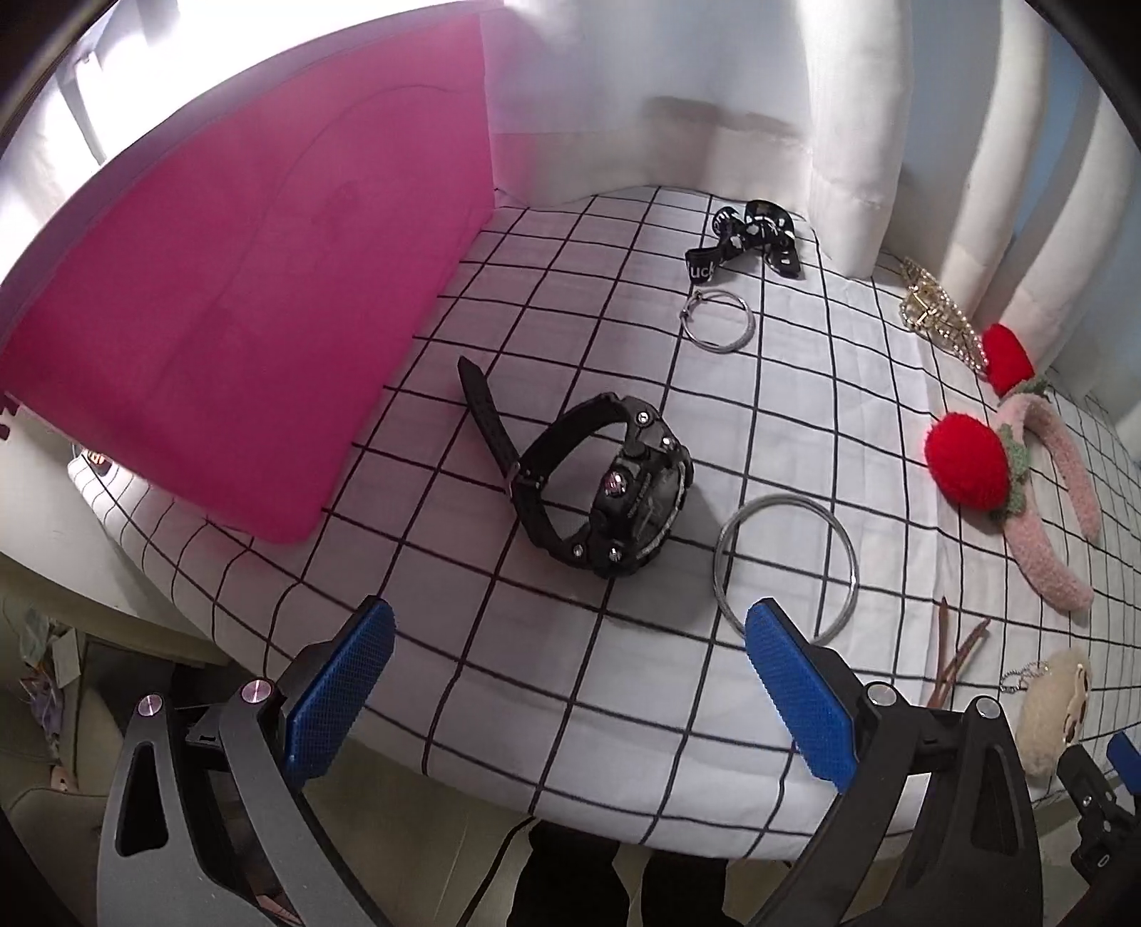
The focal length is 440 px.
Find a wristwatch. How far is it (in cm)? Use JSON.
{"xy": [643, 487], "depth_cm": 13.4}
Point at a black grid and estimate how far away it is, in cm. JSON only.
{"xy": [540, 687], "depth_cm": 15.5}
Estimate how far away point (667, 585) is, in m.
0.171
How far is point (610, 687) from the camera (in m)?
0.154
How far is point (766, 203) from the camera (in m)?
0.269
